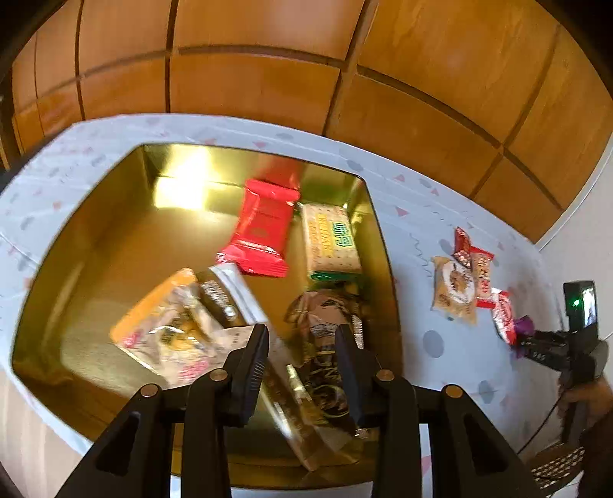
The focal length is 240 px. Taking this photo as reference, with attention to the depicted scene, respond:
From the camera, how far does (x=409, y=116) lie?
0.36 m

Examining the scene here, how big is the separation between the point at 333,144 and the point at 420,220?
21.7 cm

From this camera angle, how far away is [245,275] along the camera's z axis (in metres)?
0.20

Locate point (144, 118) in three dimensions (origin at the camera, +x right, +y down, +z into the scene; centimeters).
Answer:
(-35.5, -33.5, 36.4)

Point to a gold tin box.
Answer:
(96, 245)

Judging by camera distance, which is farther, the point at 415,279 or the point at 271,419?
the point at 415,279

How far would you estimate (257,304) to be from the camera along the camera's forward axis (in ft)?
0.56

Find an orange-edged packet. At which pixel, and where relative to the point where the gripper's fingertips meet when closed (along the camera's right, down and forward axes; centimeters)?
(169,326), offset (-8.4, 0.3, 0.0)

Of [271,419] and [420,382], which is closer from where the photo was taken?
[271,419]

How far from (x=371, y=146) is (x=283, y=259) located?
375mm

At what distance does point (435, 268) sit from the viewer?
0.27 m

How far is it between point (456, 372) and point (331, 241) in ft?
0.64

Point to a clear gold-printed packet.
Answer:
[299, 398]

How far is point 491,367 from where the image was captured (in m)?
0.20

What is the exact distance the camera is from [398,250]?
27.6cm

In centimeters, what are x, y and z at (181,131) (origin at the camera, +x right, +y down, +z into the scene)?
(-21.8, -24.6, 33.5)

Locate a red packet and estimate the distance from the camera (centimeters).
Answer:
(264, 226), 21.8 centimeters

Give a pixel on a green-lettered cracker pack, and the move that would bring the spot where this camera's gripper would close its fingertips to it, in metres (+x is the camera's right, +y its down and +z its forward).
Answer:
[331, 239], offset (0.029, -0.061, 0.094)

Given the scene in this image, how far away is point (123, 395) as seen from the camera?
0.12 m

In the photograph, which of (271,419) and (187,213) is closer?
(271,419)

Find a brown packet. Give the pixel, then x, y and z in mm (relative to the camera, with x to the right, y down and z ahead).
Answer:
(326, 318), at (17, 35, 159)

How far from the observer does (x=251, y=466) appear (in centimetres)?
11.7

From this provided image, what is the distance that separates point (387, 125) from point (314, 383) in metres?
0.47
